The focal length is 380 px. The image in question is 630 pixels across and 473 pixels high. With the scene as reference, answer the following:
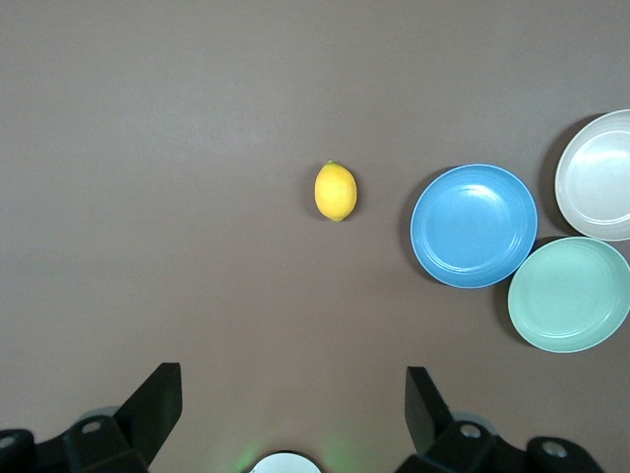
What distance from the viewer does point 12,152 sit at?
0.628 metres

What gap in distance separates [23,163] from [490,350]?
2.796ft

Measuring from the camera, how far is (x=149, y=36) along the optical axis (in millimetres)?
585

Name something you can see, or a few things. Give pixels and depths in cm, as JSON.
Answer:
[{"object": "lemon", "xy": [337, 191], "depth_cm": 56.4}, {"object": "blue plate", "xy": [473, 225], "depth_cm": 61.4}]

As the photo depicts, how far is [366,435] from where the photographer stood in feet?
2.273

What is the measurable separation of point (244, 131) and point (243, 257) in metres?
0.206

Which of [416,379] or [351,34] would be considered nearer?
[416,379]

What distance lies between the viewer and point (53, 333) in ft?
2.259

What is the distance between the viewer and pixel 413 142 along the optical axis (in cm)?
60.0

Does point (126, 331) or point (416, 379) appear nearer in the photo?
point (416, 379)

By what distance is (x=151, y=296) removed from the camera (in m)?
0.666

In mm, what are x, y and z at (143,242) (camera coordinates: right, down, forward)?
(-298, 4, 649)

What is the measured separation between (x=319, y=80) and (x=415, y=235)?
28.5 cm

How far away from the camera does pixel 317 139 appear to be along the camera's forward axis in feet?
1.986

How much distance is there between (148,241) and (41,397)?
0.380 metres

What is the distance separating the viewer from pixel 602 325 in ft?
2.032

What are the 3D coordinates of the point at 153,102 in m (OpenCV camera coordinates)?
(-0.263, -0.219, 0.604)

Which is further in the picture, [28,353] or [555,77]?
[28,353]
